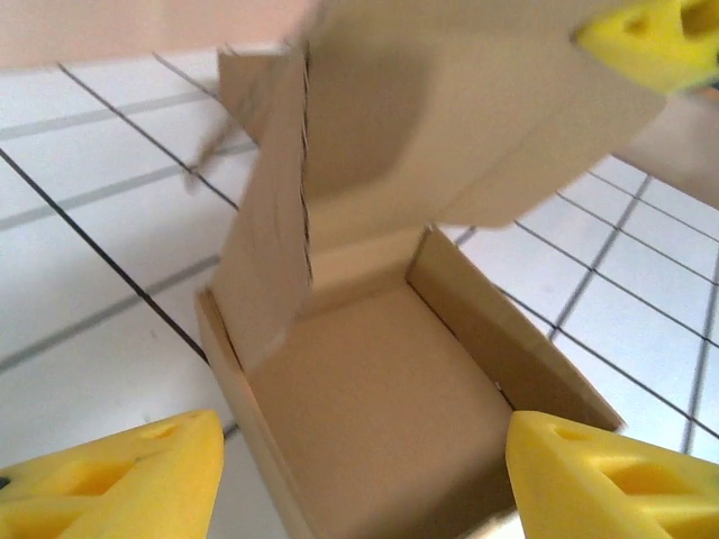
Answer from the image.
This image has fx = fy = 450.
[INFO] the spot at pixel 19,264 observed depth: 10.1 inches
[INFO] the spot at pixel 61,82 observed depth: 16.1 inches
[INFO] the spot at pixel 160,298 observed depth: 10.4 inches
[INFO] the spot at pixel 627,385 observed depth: 11.8 inches
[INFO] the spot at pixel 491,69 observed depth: 5.3 inches
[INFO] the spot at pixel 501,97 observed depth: 6.0 inches
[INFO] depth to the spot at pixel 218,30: 21.1 inches
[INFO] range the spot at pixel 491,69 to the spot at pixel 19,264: 10.8 inches
